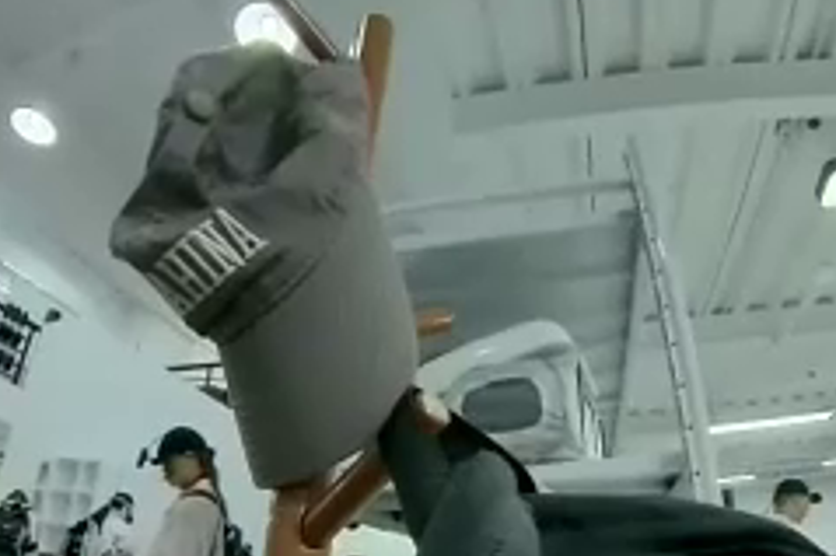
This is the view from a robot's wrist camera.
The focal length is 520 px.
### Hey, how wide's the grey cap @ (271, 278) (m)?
0.107 meters

